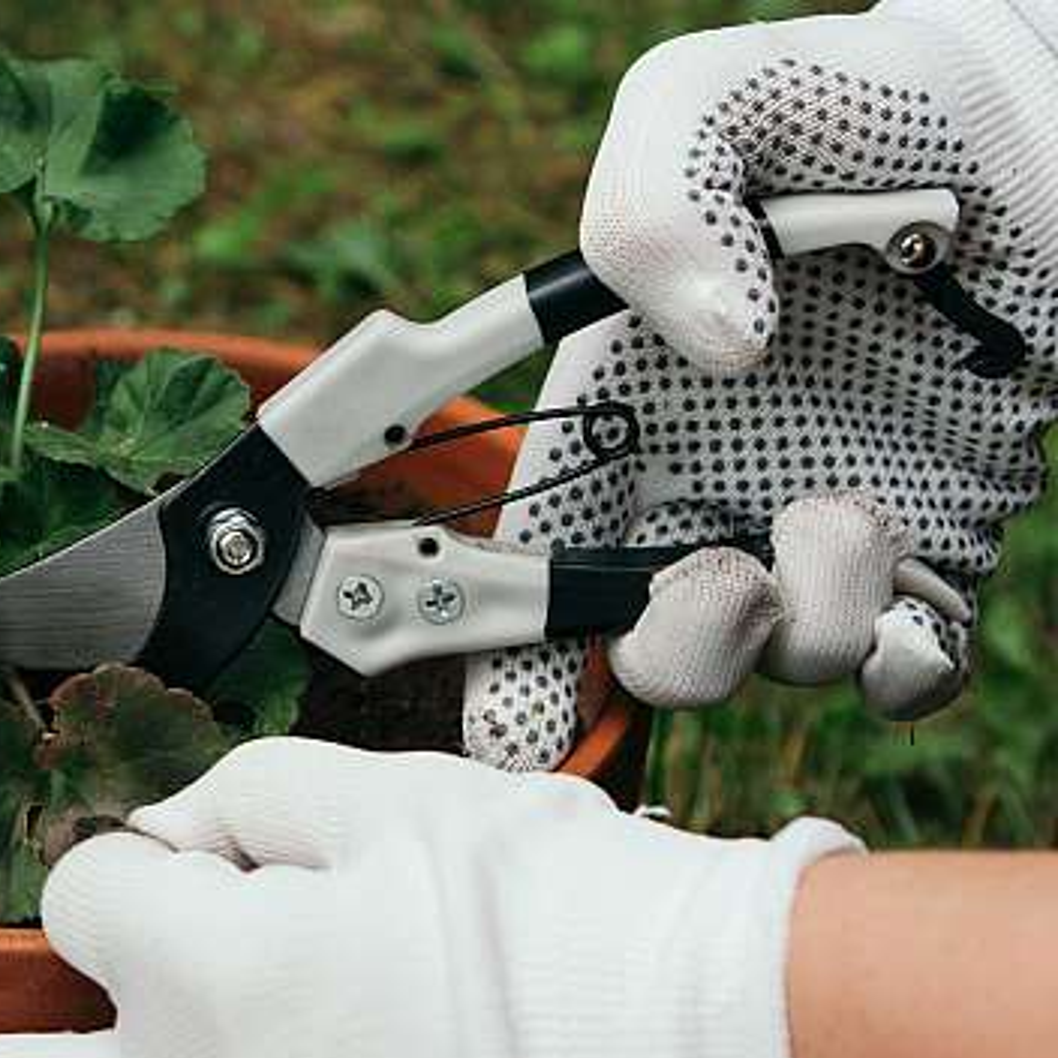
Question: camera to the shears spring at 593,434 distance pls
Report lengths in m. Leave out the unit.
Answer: 0.714

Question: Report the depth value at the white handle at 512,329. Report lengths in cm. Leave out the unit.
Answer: 68.7

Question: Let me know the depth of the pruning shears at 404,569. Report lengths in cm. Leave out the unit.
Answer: 70.7

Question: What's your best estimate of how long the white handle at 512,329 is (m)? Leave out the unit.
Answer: 0.130

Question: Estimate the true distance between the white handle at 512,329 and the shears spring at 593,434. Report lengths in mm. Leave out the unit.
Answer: 37

